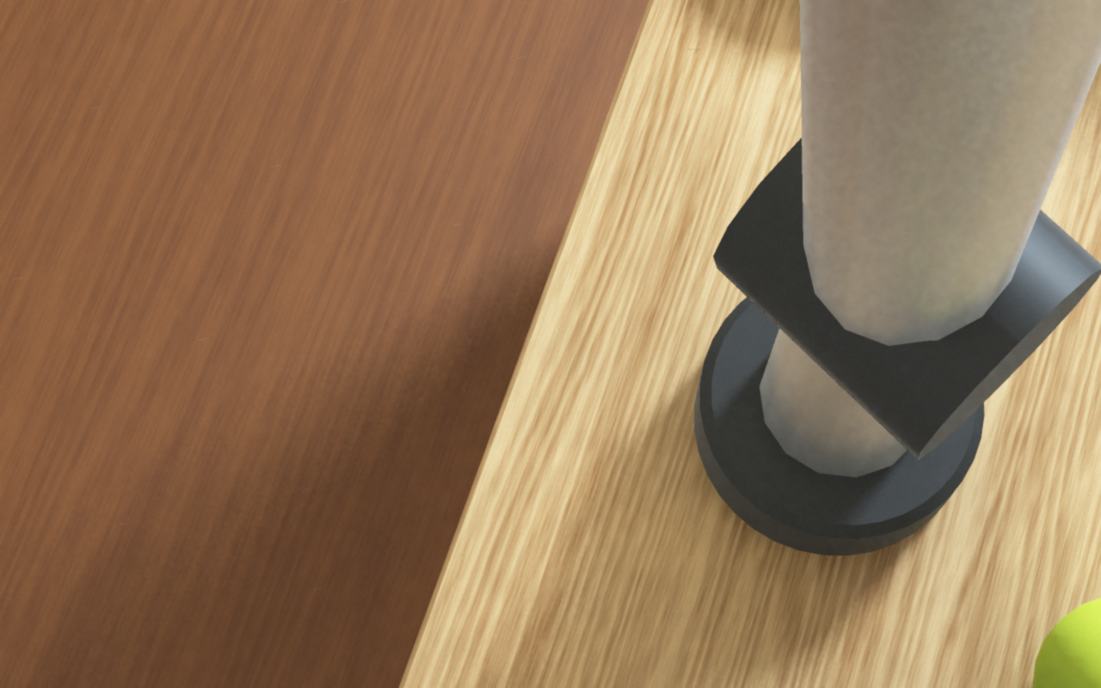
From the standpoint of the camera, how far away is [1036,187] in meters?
0.471

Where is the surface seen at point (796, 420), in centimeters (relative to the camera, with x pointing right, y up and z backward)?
(8.4, -2.6, -71.6)

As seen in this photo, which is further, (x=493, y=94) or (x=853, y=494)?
(x=493, y=94)

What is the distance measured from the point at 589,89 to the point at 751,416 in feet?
3.288

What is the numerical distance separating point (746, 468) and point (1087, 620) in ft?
0.421

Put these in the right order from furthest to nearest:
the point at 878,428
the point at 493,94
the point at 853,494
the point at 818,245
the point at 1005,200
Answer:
the point at 493,94 → the point at 853,494 → the point at 878,428 → the point at 818,245 → the point at 1005,200

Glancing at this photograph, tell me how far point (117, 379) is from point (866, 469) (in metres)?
1.008

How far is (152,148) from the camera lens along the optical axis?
5.605 feet

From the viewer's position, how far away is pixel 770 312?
24.94 inches

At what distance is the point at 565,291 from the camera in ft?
2.651

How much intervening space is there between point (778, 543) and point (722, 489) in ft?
0.096

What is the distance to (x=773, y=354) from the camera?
2.356 ft

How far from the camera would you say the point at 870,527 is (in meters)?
0.745

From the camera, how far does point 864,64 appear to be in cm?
38.0

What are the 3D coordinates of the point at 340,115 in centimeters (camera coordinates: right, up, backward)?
(-17.2, 18.7, -171.9)

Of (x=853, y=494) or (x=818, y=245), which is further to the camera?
(x=853, y=494)

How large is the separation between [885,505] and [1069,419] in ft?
0.312

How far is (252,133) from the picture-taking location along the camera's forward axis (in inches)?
67.45

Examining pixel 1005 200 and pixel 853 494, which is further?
pixel 853 494

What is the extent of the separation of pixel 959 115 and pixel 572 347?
0.419 meters

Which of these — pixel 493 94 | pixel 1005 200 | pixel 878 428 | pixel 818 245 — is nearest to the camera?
pixel 1005 200

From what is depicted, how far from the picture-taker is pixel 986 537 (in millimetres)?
779

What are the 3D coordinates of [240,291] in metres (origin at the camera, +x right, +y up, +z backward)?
(-0.246, 0.042, -1.670)
